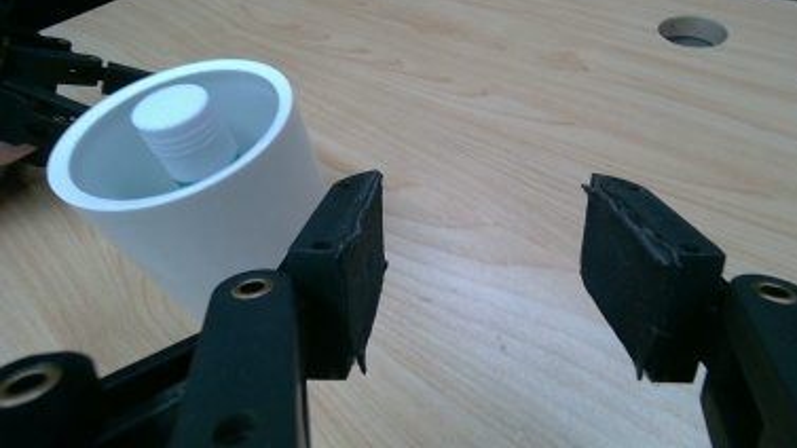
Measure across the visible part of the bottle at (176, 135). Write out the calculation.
Actual span ≈ 2.7 cm
Opposite edges: (150, 151), (221, 110)
Apparent span = √((221 - 150)² + (151 - 110)²) = 82 px
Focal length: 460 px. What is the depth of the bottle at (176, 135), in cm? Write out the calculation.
Depth = focal length × actual span / apparent span = 460 × 2.7 / 82 = 15.1 cm
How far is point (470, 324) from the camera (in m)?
0.20
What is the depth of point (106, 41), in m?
0.44
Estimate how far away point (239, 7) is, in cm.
46.1
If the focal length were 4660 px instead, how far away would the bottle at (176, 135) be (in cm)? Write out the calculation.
Depth = focal length × actual span / apparent span = 4660 × 2.7 / 82 = 153.4 cm
